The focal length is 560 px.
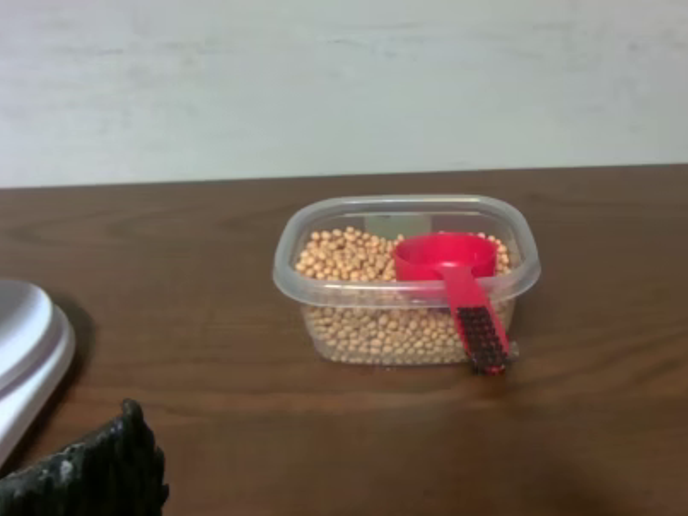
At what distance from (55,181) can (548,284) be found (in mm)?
533

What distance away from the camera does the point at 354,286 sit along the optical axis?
305 mm

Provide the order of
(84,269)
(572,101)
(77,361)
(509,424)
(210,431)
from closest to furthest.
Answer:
1. (509,424)
2. (210,431)
3. (77,361)
4. (84,269)
5. (572,101)

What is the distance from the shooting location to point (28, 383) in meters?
0.337

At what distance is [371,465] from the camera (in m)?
0.292

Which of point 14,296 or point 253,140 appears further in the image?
point 253,140

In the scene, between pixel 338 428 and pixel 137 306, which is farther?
pixel 137 306

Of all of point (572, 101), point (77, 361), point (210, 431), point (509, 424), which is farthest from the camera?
point (572, 101)

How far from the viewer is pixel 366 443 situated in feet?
0.998

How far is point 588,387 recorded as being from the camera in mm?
321

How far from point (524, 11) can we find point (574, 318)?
1.073 feet

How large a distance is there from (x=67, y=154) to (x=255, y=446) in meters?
0.452

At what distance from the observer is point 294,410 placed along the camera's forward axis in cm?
33.1

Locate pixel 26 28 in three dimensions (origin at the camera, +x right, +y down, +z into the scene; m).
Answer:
(-0.297, -0.218, 0.564)

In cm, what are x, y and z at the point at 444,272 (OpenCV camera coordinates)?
(5.8, 0.8, 31.0)

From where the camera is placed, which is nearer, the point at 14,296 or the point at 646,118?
the point at 14,296

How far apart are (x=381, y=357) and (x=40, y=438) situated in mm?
197

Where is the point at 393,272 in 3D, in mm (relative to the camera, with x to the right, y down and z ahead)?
(33, 9, 355)

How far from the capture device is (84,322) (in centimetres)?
42.5

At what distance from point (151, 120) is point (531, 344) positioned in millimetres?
452

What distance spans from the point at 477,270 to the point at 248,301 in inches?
7.24

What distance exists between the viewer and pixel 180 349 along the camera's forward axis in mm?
390

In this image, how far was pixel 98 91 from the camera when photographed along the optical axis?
0.590 meters
